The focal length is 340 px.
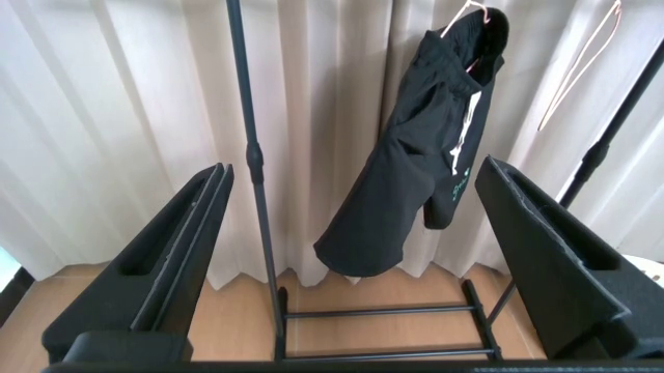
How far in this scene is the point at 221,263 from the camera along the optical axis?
129.1 cm

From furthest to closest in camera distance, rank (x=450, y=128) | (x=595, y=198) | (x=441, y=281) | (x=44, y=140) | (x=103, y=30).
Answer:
(x=441, y=281), (x=595, y=198), (x=44, y=140), (x=103, y=30), (x=450, y=128)

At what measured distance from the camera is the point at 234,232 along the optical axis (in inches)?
48.15

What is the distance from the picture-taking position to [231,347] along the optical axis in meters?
1.214

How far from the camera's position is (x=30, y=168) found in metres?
1.035

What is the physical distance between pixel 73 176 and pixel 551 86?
1.414 meters

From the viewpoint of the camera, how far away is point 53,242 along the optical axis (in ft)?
4.286

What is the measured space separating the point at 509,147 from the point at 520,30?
328 millimetres

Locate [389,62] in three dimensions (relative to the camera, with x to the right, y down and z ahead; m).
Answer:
(0.145, -0.290, 0.810)

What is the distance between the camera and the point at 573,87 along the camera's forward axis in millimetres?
936

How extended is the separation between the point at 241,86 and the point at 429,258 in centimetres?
110.2

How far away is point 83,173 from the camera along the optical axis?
1065 mm

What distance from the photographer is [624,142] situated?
1.026m

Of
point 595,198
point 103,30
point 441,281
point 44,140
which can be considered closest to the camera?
point 103,30

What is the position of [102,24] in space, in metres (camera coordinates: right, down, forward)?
(-0.501, -0.355, 0.751)

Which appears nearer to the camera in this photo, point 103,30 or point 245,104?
point 245,104

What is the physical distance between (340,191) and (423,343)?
2.123 feet

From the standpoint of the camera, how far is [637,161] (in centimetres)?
106.0

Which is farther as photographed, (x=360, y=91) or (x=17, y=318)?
(x=17, y=318)

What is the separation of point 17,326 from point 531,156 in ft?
6.402

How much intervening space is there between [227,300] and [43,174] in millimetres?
755

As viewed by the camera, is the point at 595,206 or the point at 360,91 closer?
the point at 360,91

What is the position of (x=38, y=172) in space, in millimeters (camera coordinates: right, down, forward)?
(-899, -36, 1051)
